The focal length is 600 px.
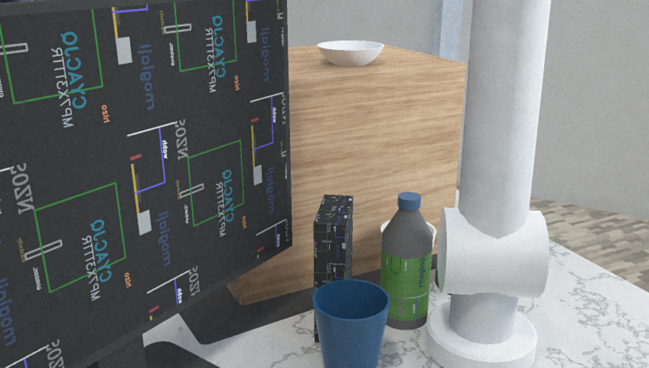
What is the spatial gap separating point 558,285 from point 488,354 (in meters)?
0.27

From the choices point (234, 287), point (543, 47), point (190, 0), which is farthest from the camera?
point (234, 287)

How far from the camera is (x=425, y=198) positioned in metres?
0.96

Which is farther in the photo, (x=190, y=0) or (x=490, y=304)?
(x=490, y=304)

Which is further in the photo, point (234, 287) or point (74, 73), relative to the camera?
point (234, 287)

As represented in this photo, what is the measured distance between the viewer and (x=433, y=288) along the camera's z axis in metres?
0.91

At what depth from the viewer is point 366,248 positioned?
3.069 ft

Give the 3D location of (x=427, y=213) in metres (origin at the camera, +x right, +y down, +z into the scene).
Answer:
(0.167, 0.048, 0.971)

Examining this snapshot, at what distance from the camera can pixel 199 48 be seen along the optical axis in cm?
61.2

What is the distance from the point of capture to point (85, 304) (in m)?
0.56

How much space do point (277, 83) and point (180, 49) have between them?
0.518ft

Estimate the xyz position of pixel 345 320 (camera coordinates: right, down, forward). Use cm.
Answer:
(2.3, 14.9, 65.5)

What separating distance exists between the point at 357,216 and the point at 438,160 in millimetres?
162

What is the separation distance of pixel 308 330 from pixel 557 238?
2.22 metres

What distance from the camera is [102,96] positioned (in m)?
0.53

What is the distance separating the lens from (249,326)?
2.664 feet

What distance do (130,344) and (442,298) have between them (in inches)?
17.80

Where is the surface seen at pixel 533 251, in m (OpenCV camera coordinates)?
(0.232, 0.074, 0.665)

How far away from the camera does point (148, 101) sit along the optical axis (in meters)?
0.57

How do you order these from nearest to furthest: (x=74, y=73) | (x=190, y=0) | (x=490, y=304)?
(x=74, y=73) < (x=190, y=0) < (x=490, y=304)

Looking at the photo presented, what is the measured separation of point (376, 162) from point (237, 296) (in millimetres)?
281

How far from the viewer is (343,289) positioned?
73.7 cm
